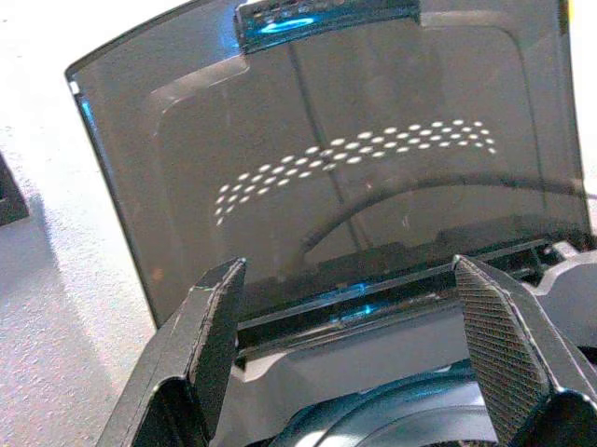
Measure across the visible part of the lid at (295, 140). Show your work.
Real size ≈ 43.5 cm
Opposite edges: (110, 187), (569, 71)
Size in pixels = sqrt((569 - 110)^2 + (187 - 71)^2) = 473 px
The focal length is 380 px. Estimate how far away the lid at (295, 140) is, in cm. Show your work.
Distance = focal length * real size / size in pixels = 380 * 43.5 / 473 = 34.9 cm
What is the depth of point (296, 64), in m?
0.321
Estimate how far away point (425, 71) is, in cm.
33.4
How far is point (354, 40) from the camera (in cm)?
31.9
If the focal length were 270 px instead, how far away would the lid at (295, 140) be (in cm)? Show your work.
Distance = focal length * real size / size in pixels = 270 * 43.5 / 473 = 24.8 cm
